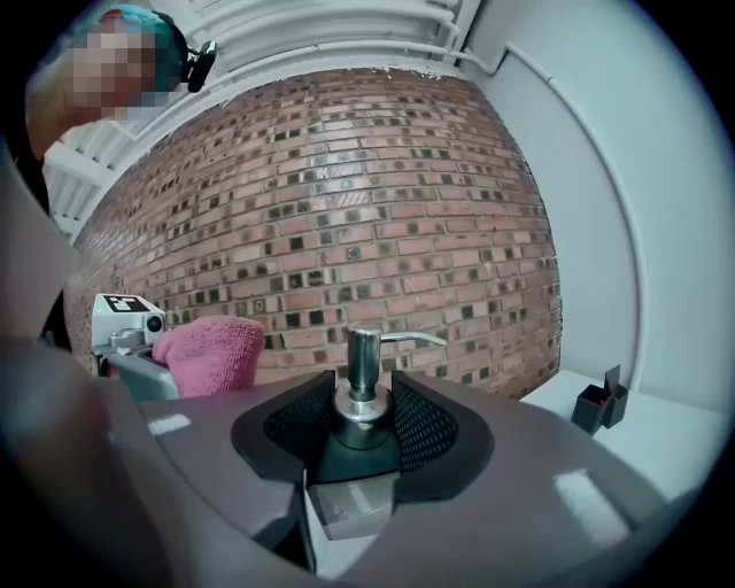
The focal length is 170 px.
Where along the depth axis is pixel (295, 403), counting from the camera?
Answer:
The depth is 0.061 m.
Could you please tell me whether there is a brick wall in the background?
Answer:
Yes, there is.
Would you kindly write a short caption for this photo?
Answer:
A wide-angle gripper view shows a metal pump nozzle held between dark jaws in a bright room.
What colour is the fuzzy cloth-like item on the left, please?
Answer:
The fuzzy cloth-like item is pink.
